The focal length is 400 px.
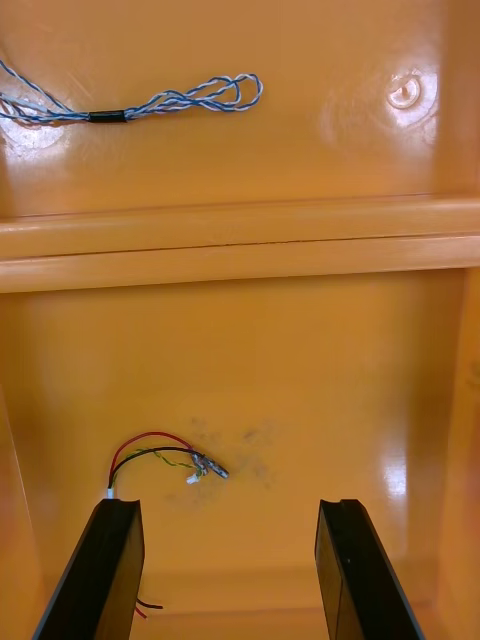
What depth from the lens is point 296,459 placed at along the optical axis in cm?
27.4

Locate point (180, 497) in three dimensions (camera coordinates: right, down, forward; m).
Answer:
(-0.036, 0.127, 0.280)

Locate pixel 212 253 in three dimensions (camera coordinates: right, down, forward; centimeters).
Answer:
(-0.8, -2.9, 17.5)

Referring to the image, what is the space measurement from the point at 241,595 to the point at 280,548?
5.3 cm

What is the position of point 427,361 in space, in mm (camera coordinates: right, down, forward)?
(129, 27, 258)

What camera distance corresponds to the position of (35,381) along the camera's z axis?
0.26 metres

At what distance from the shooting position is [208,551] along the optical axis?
292 mm

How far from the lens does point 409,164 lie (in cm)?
22.7

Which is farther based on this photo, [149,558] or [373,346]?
[149,558]

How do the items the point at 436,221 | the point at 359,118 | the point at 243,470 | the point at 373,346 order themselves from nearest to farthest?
the point at 436,221
the point at 359,118
the point at 373,346
the point at 243,470

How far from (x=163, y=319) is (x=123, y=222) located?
0.284 feet

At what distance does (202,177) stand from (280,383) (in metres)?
0.14

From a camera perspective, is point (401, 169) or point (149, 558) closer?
point (401, 169)

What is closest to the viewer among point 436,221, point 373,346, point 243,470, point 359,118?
point 436,221

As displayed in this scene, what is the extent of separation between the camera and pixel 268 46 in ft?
0.69

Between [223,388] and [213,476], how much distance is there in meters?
0.07

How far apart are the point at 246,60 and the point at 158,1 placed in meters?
0.05

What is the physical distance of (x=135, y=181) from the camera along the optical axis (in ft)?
0.74

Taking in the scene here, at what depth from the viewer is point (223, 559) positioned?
294 millimetres

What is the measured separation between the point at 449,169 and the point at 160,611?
0.37m

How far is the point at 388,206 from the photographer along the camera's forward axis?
0.17m

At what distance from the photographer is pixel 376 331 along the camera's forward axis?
25.2 cm
